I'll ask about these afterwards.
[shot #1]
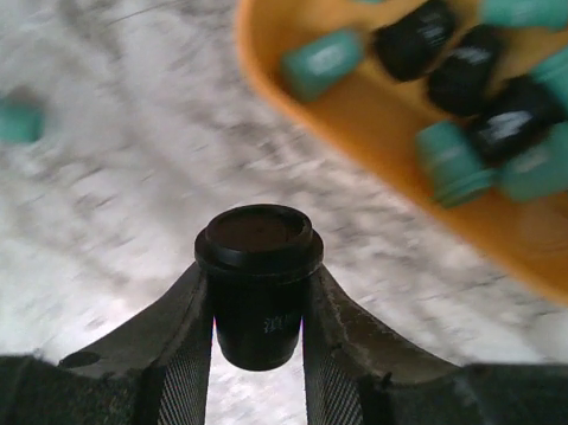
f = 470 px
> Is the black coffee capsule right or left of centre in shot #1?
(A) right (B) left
(A)
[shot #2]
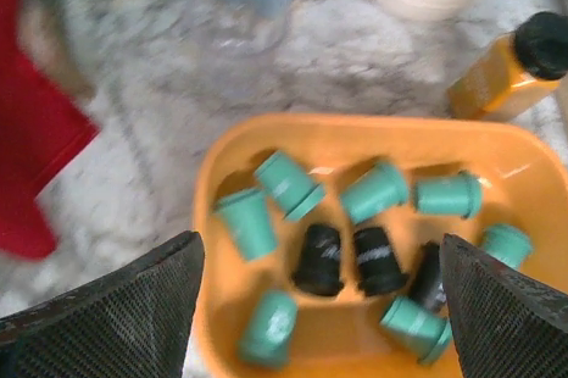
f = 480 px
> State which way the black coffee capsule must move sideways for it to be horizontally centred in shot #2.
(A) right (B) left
(B)
